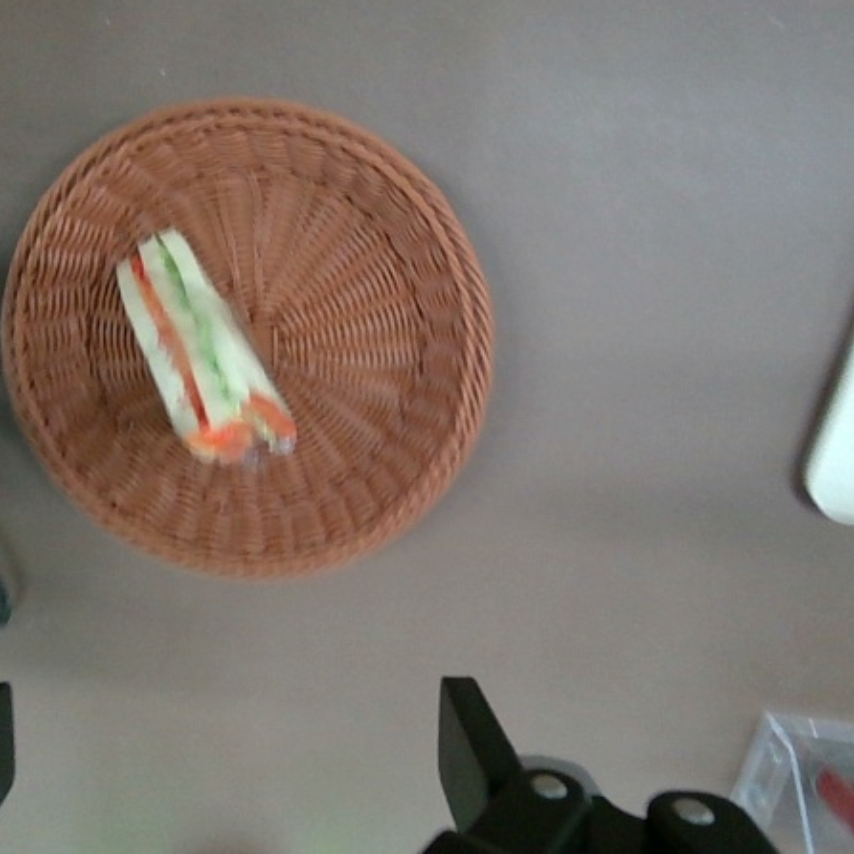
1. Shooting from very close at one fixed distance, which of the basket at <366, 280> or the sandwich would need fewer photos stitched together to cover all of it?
The sandwich
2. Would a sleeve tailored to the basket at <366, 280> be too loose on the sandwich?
Yes
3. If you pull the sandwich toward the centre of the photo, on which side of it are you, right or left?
Right
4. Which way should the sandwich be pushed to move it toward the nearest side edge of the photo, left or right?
Left
